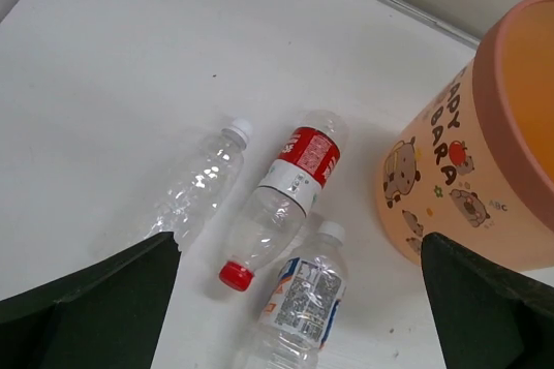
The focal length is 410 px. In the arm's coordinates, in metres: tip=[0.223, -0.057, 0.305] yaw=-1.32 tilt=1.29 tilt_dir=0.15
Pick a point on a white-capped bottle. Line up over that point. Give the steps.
White-capped bottle: pixel (277, 363)
Going straight down, the gripper lands at: (218, 315)
Error right in the image ≈ 0.051 m
Error up in the image ≈ -0.045 m
Image right, in the arm's axes = (cos(yaw), sin(yaw)) = (cos(-1.32), sin(-1.32)) = (0.248, -0.969)
Image up, in the arm's axes = (-sin(yaw), cos(yaw)) = (0.969, 0.248)
Move = error right × image right + error up × image up = 0.051 × (0.248, -0.969) + (-0.045) × (0.969, 0.248) = (-0.031, -0.061) m
Target = tip + move = (0.223, -0.057) + (-0.031, -0.061) = (0.192, -0.118) m
Distance to move = √((-0.031)² + (-0.061)²) = 0.068 m
Lined up before the move (within 0.02 m)? 0.068 ≥ 0.02, so no
